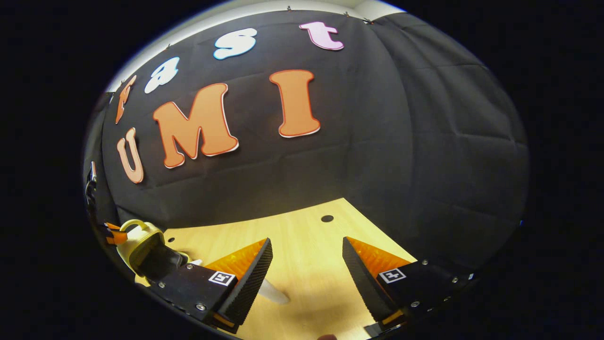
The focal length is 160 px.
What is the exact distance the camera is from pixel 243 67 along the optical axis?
1.306ft

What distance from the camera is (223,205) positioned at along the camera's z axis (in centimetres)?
60.3

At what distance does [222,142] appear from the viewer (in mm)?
492

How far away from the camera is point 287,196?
0.67 m

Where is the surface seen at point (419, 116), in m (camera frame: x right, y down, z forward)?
(0.490, -0.279, 0.452)

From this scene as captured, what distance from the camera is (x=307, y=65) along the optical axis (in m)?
0.46

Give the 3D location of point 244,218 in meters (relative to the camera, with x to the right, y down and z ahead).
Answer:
(-0.279, 0.240, 0.659)

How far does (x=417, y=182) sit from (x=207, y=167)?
2.949 ft

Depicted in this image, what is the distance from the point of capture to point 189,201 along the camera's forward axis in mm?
542

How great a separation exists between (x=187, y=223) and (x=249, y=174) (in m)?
0.48

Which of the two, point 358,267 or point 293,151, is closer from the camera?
point 358,267

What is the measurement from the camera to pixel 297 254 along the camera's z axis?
434 millimetres

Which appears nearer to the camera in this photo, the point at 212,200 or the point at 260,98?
the point at 260,98

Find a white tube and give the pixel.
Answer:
(274, 293)

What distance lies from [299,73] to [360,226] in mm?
708

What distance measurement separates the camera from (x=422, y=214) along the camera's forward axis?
54.2 cm

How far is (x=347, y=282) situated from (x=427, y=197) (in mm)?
539

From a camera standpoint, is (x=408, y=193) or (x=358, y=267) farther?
(x=408, y=193)
